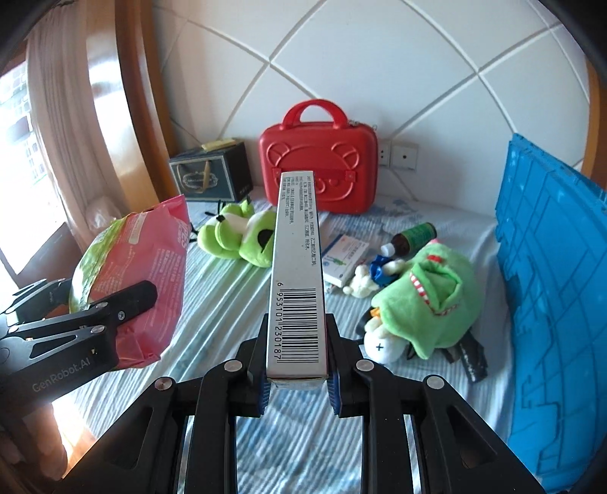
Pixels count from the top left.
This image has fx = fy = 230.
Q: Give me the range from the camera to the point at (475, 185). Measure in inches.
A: 20.0 inches
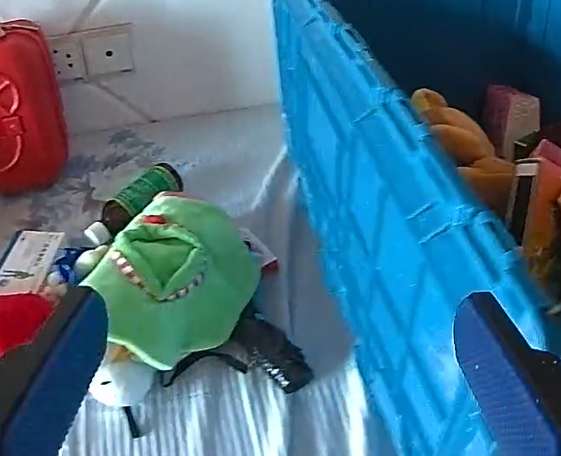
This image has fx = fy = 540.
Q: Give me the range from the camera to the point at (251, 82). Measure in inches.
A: 33.3 inches
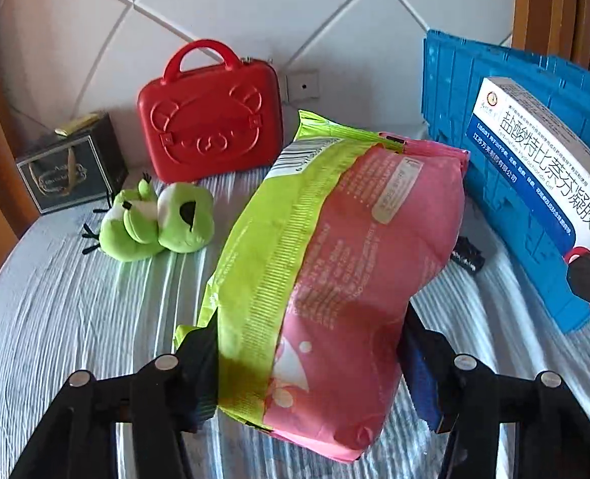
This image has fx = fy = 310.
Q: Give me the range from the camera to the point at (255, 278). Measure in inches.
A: 3.6 inches
